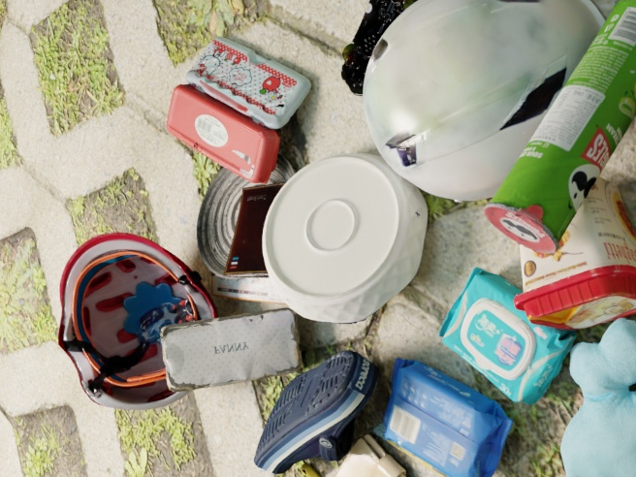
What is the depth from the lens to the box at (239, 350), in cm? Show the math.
Opposite edges: (162, 359), (298, 339)
Real size parallel to the image plane ≈ 17.2 cm
Size in the image = √((298 − 162)² + (359 − 339)²) = 137 px
Focal length ≈ 890 px
Depth = focal length × real size ÷ size in the image = 890 × 17.2 ÷ 137 = 111.7 cm
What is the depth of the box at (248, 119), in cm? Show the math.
Opposite edges: (173, 91), (279, 143)
Real size parallel to the image plane ≈ 15.6 cm
Size in the image = √((279 − 173)² + (143 − 91)²) = 118 px
Depth = focal length × real size ÷ size in the image = 890 × 15.6 ÷ 118 = 117.7 cm
